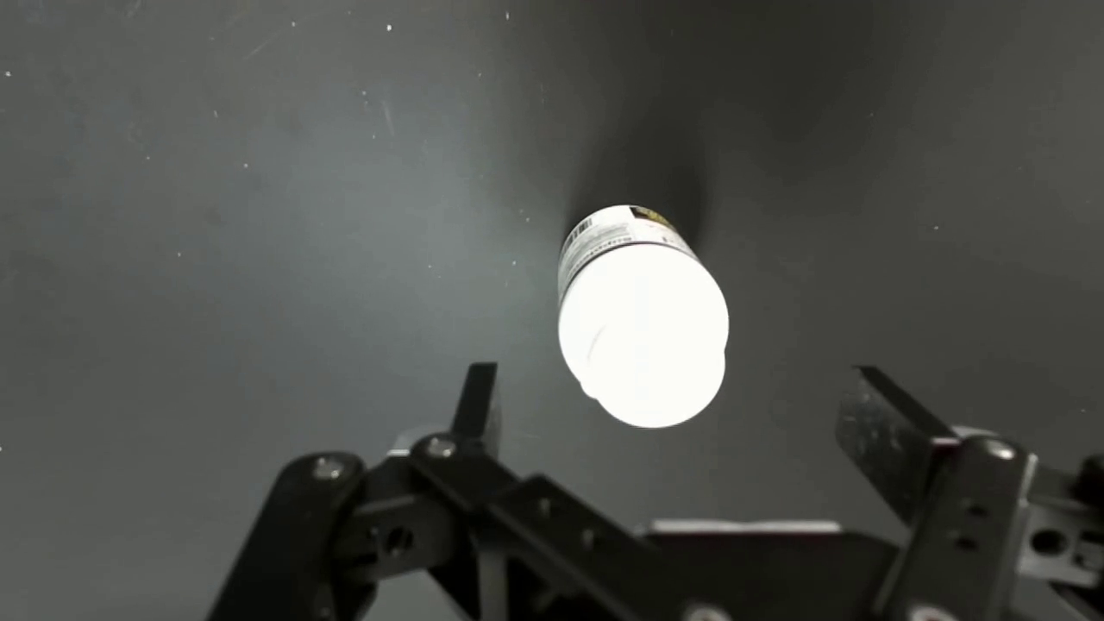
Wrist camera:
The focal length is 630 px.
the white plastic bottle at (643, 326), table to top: 10.0 cm
